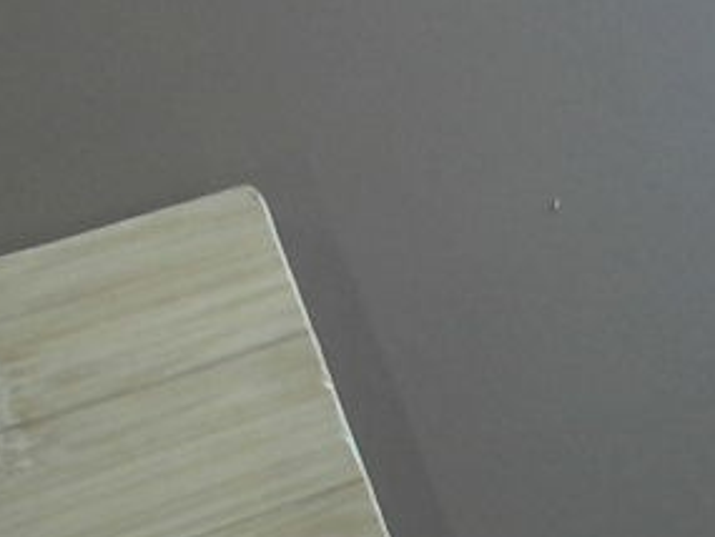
what is distance of point (129,18) to the camera
Report lengths in millimeters.
226
Can you tell how far point (455,324) is from the camera, in millimeters?
221
distance camera point (470,455)
Report lengths in millimeters.
216
From where this photo was taken, how far away is point (390,262), in millimeters?
222
